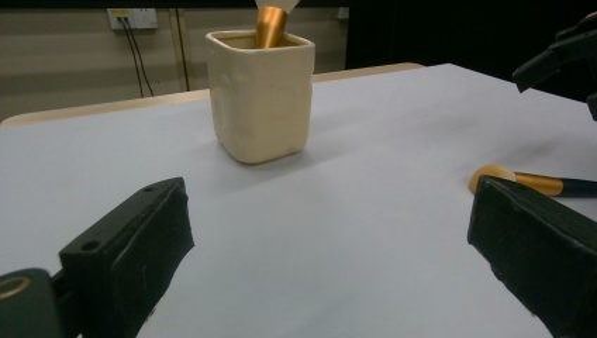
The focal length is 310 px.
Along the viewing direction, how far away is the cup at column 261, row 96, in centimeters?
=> Maybe 25.7 centimeters.
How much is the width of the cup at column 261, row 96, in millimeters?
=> 93 millimeters or so.
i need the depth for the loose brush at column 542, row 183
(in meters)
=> Roughly 0.274 meters.
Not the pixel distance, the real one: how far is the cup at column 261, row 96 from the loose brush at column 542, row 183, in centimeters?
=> It's about 26.3 centimeters.
